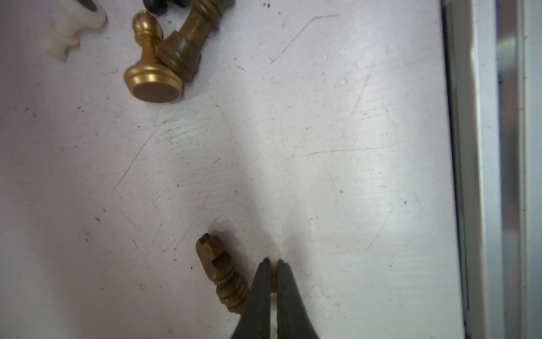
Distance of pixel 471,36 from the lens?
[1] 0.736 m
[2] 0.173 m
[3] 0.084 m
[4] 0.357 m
3
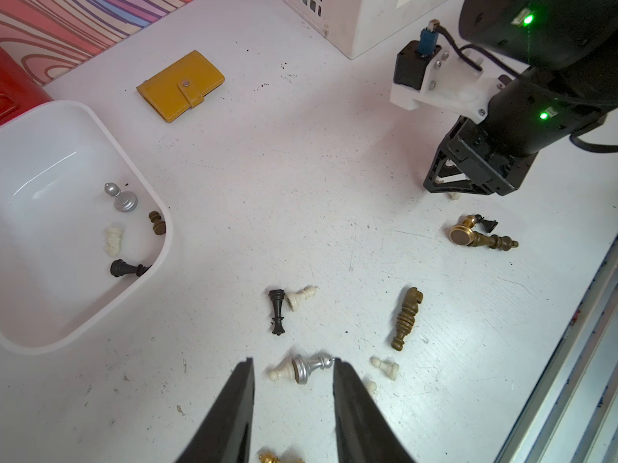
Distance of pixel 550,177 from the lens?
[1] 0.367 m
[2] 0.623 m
1
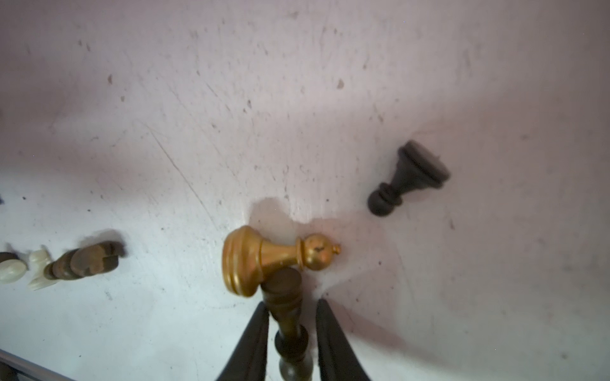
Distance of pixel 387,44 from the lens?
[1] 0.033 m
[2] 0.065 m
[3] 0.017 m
2
